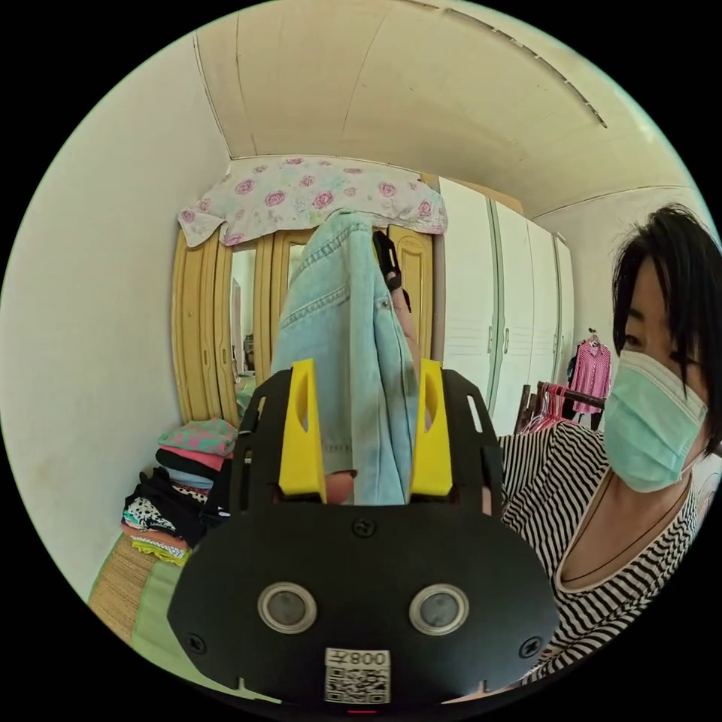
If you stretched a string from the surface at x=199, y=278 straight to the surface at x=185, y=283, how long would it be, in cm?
11.0 cm

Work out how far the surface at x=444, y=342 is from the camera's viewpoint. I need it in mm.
1563 mm

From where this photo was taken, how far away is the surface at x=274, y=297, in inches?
50.2 in

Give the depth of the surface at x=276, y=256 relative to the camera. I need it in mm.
1194 mm

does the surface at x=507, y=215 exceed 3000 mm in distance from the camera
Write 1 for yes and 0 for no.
0

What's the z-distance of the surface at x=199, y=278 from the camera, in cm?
106.4 cm

